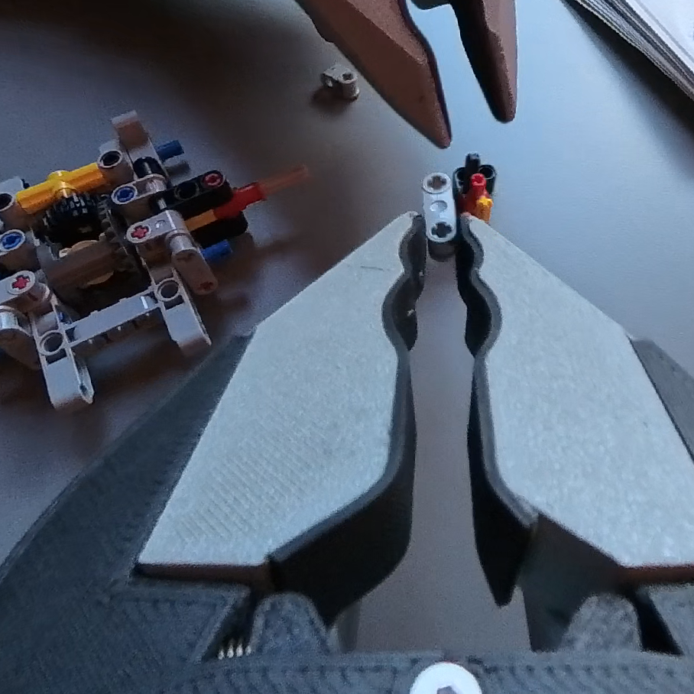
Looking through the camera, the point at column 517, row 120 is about 22 cm away.
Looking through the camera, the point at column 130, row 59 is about 26 cm away.
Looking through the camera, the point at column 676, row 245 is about 19 cm away.
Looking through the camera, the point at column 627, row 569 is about 6 cm away.
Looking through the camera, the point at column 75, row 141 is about 24 cm away.
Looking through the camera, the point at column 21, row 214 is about 20 cm away.
